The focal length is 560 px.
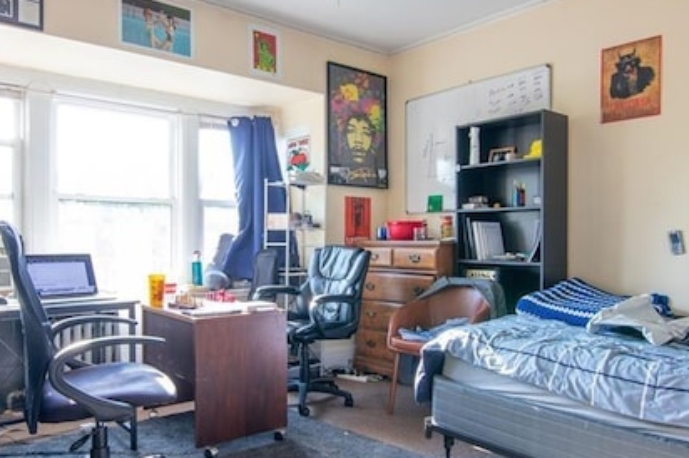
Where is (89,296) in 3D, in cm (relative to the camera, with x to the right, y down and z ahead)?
(-148, 39, 316)

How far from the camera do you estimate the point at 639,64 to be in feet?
10.8

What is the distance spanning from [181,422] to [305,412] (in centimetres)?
71

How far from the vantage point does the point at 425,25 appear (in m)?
4.18

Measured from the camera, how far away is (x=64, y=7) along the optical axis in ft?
10.2

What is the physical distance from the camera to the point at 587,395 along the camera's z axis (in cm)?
204

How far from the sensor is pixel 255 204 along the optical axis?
4399mm

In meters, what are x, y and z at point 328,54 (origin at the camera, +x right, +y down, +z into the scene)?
(-0.13, -1.36, 4.37)

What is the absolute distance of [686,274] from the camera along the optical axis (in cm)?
308

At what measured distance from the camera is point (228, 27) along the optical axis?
149 inches

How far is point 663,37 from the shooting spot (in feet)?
10.5

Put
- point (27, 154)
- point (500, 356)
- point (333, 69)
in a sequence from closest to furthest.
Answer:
point (500, 356) < point (27, 154) < point (333, 69)

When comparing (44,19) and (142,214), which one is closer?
(44,19)

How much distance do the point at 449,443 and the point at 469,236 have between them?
1597 millimetres

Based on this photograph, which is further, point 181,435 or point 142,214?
point 142,214

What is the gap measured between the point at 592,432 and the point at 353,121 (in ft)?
10.1

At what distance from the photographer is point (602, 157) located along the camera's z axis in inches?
136

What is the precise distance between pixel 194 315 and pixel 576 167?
98.4 inches

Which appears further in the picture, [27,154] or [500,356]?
[27,154]

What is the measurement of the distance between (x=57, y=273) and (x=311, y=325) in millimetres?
1532

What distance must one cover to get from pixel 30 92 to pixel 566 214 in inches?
139

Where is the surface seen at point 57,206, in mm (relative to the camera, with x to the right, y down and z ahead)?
(-1934, -151, 3684)

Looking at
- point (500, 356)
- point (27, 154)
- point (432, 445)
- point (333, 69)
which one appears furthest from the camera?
point (333, 69)
